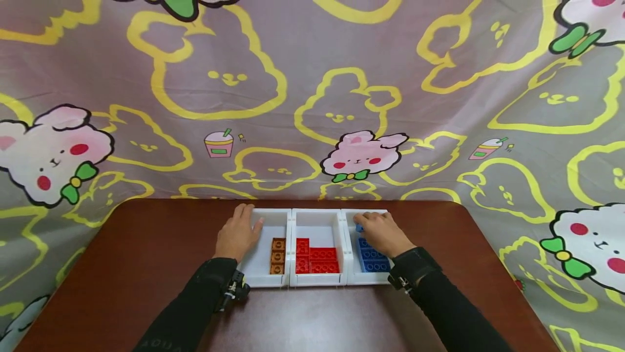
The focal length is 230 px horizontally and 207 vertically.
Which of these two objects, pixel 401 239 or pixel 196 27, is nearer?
pixel 196 27

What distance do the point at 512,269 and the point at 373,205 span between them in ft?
1.268

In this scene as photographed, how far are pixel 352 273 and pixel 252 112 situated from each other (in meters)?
0.410

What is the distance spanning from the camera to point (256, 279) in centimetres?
48.2

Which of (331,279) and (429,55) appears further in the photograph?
(331,279)

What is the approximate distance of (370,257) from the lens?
21.75 inches

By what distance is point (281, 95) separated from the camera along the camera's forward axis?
397 millimetres

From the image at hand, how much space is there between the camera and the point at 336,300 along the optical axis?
0.496 m

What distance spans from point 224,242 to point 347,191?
0.364 meters

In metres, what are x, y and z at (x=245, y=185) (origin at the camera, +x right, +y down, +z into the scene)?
(-0.185, 0.027, 0.607)

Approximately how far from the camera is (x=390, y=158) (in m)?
0.581

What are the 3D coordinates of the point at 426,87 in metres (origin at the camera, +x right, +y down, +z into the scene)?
(0.196, -0.175, 0.415)

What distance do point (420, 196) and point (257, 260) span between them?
0.518 meters

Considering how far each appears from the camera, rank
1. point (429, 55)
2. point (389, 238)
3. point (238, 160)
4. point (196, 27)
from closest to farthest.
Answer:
point (196, 27) < point (429, 55) < point (389, 238) < point (238, 160)

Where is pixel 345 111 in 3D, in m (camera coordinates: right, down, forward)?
(0.054, -0.137, 0.447)

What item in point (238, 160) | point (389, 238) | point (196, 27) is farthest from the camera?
point (238, 160)

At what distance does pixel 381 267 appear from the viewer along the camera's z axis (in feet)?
1.757

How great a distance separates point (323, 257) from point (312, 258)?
2.8 centimetres

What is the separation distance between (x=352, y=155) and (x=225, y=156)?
28.5cm

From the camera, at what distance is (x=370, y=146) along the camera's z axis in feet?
1.745

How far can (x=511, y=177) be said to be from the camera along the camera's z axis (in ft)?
1.842

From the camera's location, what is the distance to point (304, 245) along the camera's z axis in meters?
0.559

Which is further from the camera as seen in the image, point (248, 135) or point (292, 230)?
point (292, 230)
